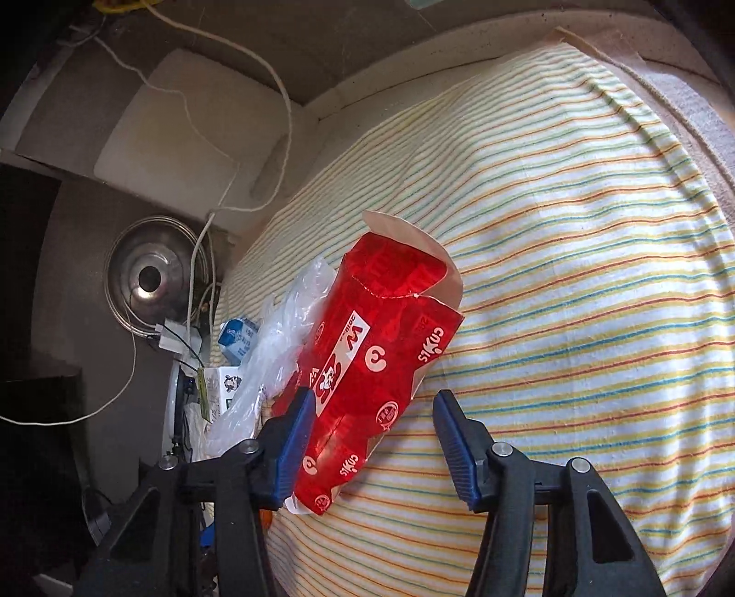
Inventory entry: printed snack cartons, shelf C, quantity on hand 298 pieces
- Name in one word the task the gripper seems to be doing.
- Grasping
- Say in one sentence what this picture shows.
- A two-fingered gripper reaches toward a red printed carton lying on a striped cloth, with clear plastic and other clutter beside it.
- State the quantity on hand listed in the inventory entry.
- The quantity on hand is 298 pieces.
- Of the spot @ (190, 136) and the plastic bag @ (271, 358), which has the smaller depth?
- the plastic bag
- Is it the steel lid @ (149, 276) or pixel (422, 529) that's farther from the camera?
- the steel lid @ (149, 276)
- So how far away from us is the red carton @ (368, 363) in this picture?
- 115 mm
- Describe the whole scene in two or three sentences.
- A wide-angle view looks past two dark gripper fingers with blue inner sides at an open red carton on a white cloth with colourful stripes. Crumpled clear plastic and small packages lie to the left of the carton. Beyond the cloth's edge are a round shiny metal object, pale cables and a grey surface.
